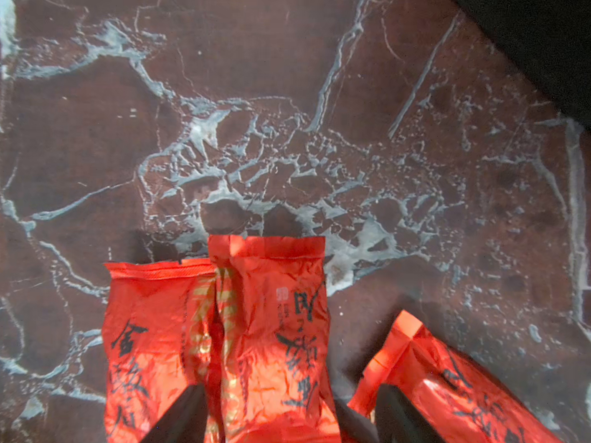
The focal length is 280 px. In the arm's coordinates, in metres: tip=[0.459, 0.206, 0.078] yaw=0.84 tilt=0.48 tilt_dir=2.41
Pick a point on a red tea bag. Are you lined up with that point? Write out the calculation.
Red tea bag: at (278, 415)
Spot straight below the gripper: (291, 364)
Error right in the image ≈ -0.006 m
Error up in the image ≈ -0.023 m
Image right, in the arm's axes = (cos(yaw), sin(yaw)) = (cos(0.84), sin(0.84)) = (0.667, 0.745)
Image up, in the arm's axes = (-sin(yaw), cos(yaw)) = (-0.745, 0.667)
Move = error right × image right + error up × image up = -0.006 × (0.667, 0.745) + (-0.023) × (-0.745, 0.667) = (0.013, -0.020) m
Goal = tip + move = (0.459, 0.206) + (0.013, -0.020) = (0.472, 0.186) m
Distance to move = √(0.013² + (-0.020)²) = 0.024 m
Lined up (within 0.02 m)? 0.024 ≥ 0.02, so no
